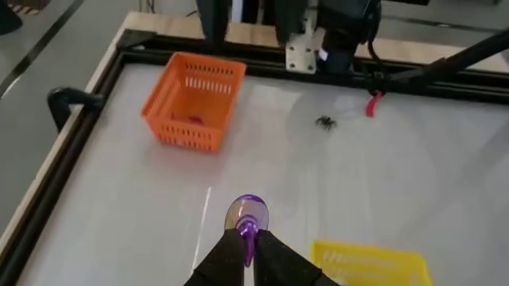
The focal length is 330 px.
**Question:** In relation to the orange basket located at (187,111), is the black spider located at (325,122) right or left in the image?
**Answer:** right

**Question:** With the gripper fingers opening to 0.3 m, is the orange basket located at (187,111) too wide to fit between them? Write 1 for yes and 0 for no.
**Answer:** 0

